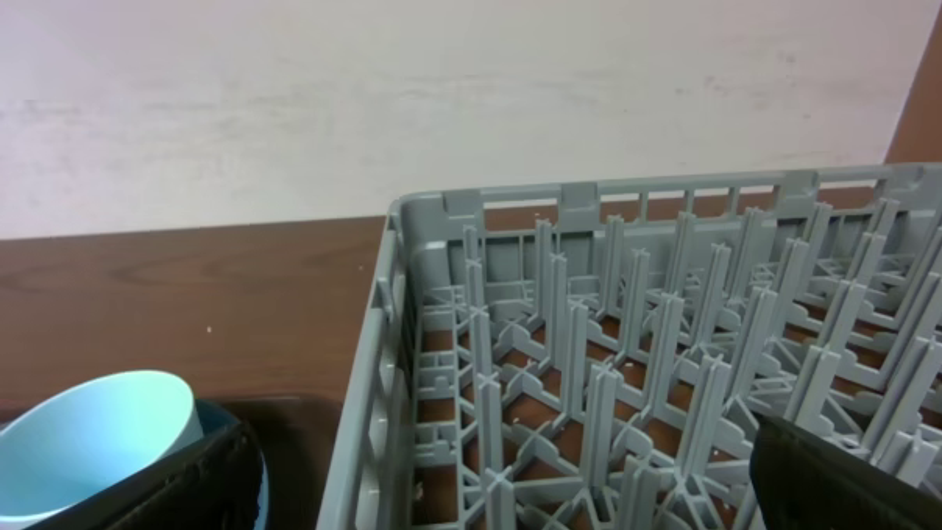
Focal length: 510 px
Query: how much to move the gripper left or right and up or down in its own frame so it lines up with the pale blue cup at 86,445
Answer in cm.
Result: left: 18.6 cm, then down: 9.2 cm
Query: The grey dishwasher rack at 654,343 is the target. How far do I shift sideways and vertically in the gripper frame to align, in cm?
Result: right: 9.8 cm, then down: 9.7 cm
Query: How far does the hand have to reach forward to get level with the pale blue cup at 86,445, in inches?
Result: 4.0 in
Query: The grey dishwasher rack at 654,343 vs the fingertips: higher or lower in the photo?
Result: higher
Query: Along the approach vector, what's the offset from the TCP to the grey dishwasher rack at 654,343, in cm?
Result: 19.9 cm
